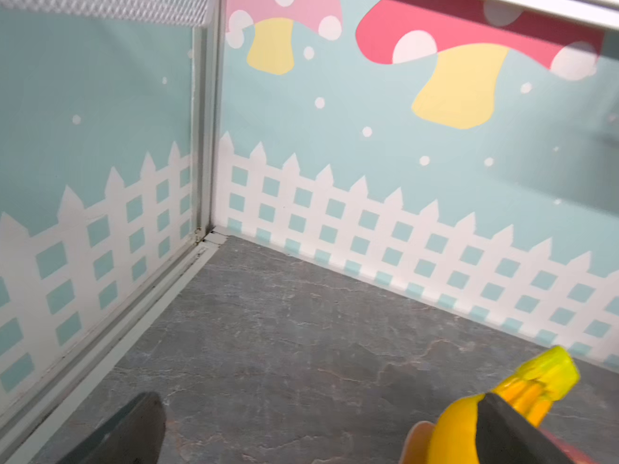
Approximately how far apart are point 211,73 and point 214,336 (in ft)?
1.161

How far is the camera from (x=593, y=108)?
0.398m

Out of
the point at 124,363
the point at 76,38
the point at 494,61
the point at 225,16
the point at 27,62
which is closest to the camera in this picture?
the point at 27,62

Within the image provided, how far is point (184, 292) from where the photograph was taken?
44.9 cm

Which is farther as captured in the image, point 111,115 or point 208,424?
point 111,115

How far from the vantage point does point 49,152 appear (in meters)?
0.298

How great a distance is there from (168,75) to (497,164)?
0.473 m

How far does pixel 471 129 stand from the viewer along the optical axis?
0.444m

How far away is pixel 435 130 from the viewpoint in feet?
1.498

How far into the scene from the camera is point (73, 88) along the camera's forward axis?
30.1cm

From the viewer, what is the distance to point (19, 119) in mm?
265

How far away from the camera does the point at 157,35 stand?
1.253 ft

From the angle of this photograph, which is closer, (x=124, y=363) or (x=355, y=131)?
(x=124, y=363)

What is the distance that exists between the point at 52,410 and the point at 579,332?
75.7 centimetres

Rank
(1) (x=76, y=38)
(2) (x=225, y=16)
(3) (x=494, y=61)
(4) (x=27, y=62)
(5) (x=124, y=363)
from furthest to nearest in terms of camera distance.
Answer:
1. (2) (x=225, y=16)
2. (3) (x=494, y=61)
3. (5) (x=124, y=363)
4. (1) (x=76, y=38)
5. (4) (x=27, y=62)

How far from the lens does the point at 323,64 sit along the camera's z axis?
0.455m

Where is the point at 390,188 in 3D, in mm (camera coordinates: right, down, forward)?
(133, -67, 509)

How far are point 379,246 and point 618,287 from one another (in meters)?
0.375

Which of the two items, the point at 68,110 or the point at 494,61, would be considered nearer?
the point at 68,110

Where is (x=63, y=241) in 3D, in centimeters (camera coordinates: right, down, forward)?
(-26.2, 1.0, 34.3)

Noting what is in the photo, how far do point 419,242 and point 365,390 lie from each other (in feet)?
0.838

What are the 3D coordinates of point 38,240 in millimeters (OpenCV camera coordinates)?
(-264, 8, 314)

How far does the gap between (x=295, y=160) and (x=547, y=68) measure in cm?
36.2
